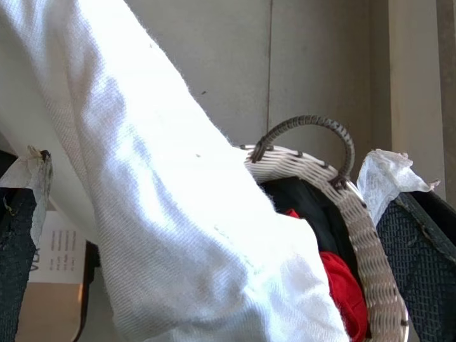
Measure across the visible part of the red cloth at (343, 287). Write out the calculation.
Physical size ≈ 12.2 cm
Opposite edges: (328, 252), (365, 337)
Apparent size = √((365 - 328)² + (337 - 252)²) = 93 px
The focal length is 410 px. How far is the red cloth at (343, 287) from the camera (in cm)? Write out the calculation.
Depth = focal length × physical size / apparent size = 410 × 12.2 / 93 = 53.8 cm
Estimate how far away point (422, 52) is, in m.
0.79
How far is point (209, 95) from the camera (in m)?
0.94
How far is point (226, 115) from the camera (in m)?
0.93
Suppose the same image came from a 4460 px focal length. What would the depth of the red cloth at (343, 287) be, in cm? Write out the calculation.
Depth = focal length × physical size / apparent size = 4460 × 12.2 / 93 = 585.1 cm
